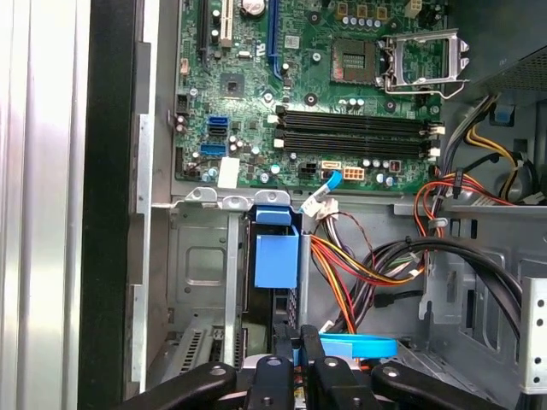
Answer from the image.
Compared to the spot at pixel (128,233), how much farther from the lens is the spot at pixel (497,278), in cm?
Approx. 8.3 cm.
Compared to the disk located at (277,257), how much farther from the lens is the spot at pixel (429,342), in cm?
Approx. 16.0 cm.
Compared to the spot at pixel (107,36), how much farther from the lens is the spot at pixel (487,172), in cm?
Approx. 19.5 cm.
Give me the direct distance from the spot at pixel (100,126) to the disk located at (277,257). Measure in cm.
Approx. 10.0 cm.
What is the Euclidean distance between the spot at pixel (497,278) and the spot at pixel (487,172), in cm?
Approx. 15.1 cm.
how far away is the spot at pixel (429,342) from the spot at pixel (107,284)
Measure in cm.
Approx. 30.5 cm.
